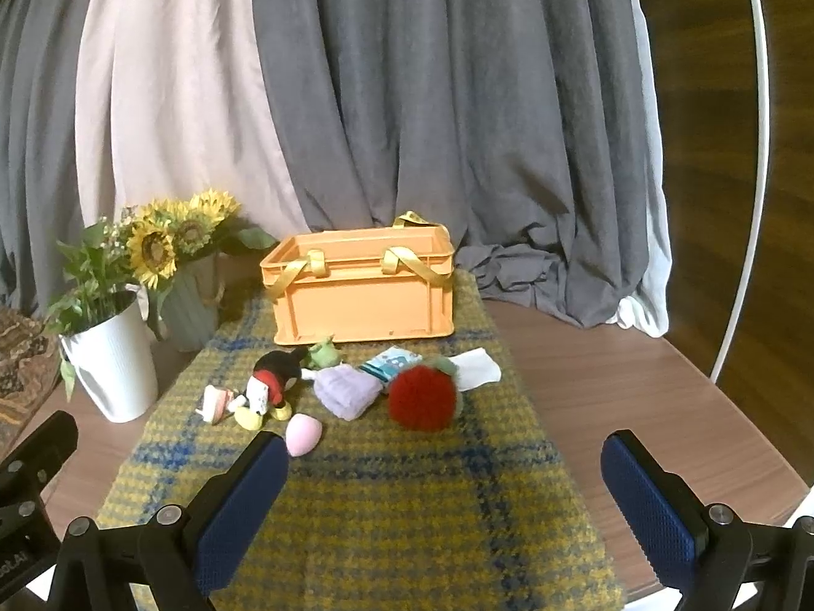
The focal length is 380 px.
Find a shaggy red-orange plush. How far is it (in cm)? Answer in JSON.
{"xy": [423, 394], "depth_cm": 40.0}
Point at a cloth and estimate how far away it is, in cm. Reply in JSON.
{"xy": [450, 67], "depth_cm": 53.2}
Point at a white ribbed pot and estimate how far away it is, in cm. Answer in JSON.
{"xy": [126, 391], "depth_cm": 36.9}
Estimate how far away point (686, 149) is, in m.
0.465
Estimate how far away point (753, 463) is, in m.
0.328
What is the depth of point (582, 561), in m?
0.257
